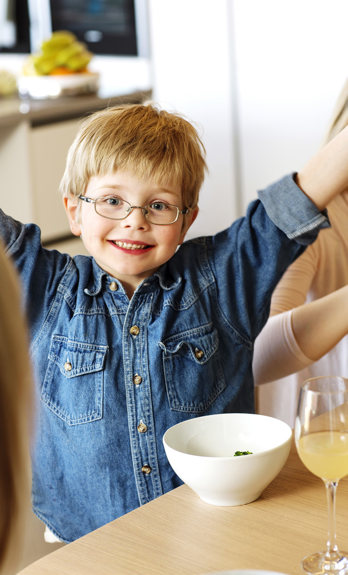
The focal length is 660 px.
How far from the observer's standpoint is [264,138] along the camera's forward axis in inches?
124

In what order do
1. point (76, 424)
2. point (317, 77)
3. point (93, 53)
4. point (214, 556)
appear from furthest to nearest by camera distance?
point (93, 53) > point (317, 77) > point (76, 424) > point (214, 556)

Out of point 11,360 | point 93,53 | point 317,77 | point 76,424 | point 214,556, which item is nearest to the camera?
point 11,360

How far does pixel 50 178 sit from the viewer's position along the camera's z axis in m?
3.08

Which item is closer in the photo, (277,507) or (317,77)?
(277,507)

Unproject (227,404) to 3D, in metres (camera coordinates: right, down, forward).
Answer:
(0.09, 0.19, 1.06)

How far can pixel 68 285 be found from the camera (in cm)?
106

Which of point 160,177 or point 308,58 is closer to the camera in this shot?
point 160,177

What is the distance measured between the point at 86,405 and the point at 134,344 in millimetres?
119

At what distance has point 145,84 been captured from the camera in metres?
3.63

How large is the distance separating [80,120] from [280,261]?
0.46m

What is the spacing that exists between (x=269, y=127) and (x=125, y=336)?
2.30 metres

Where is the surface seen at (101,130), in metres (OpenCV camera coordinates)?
(-0.12, -0.25, 1.06)

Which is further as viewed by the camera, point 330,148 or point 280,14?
point 280,14

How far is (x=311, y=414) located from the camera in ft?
2.20

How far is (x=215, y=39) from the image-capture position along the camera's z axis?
3172 millimetres

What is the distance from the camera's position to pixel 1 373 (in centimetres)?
47

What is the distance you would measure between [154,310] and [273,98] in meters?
2.27

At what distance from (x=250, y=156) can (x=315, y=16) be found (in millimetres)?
697

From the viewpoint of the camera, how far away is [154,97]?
3.54 metres

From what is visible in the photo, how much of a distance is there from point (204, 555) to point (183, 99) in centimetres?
297

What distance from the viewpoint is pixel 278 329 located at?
1207 millimetres

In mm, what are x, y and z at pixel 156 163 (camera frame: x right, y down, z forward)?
(-28, -193, 1032)
